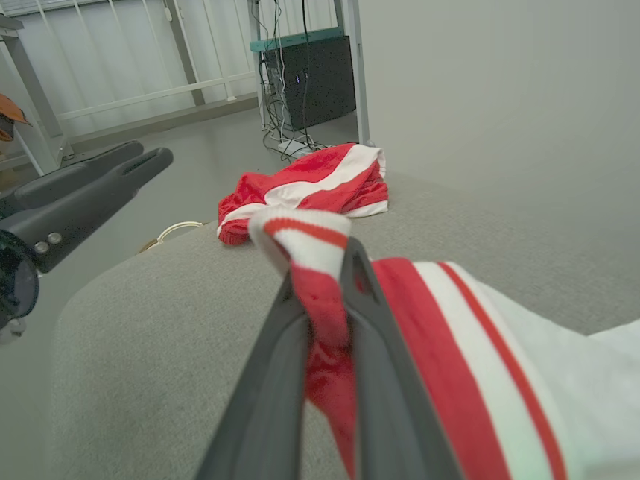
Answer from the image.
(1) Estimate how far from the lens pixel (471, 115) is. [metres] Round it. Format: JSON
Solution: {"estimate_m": 0.73}
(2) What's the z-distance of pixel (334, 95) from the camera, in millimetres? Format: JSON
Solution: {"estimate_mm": 2097}
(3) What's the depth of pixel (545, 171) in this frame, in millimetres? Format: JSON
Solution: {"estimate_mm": 629}
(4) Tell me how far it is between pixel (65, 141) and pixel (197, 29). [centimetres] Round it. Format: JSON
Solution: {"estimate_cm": 121}
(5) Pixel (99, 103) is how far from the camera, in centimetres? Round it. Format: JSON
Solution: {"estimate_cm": 261}
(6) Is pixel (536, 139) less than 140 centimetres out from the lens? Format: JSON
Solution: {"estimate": true}
